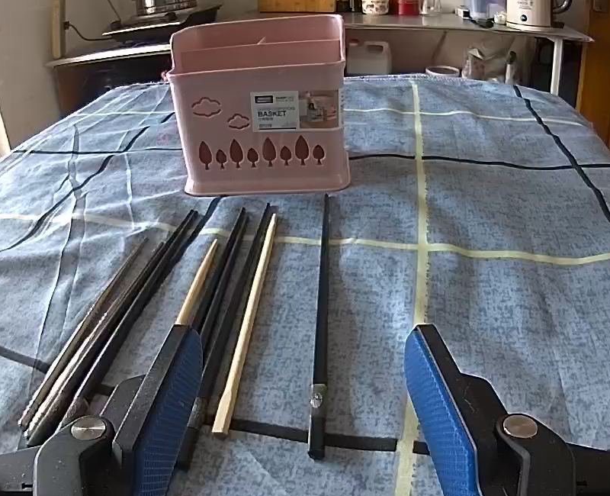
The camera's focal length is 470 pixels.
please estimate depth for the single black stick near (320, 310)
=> Around 27.0 centimetres
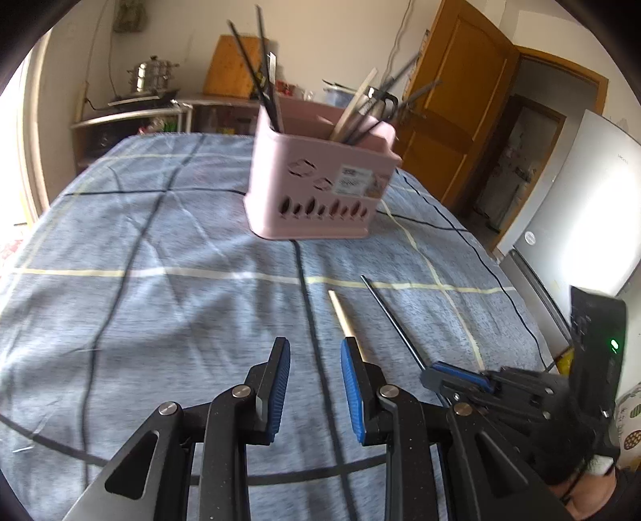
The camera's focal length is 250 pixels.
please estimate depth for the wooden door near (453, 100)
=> Around 107.2 centimetres
